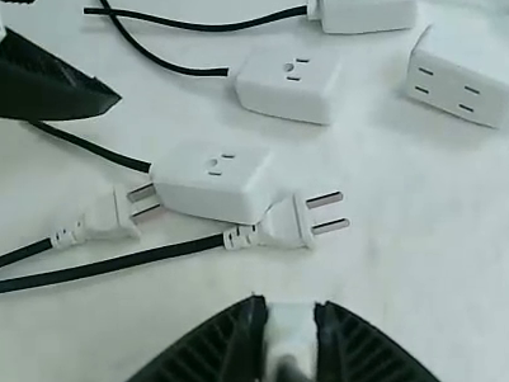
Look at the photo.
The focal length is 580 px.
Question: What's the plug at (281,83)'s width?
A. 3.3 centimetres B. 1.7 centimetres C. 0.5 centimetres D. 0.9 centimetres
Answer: A

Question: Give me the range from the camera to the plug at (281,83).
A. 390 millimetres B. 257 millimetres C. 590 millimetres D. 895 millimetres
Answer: B

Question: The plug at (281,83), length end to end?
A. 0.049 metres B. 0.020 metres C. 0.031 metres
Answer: A

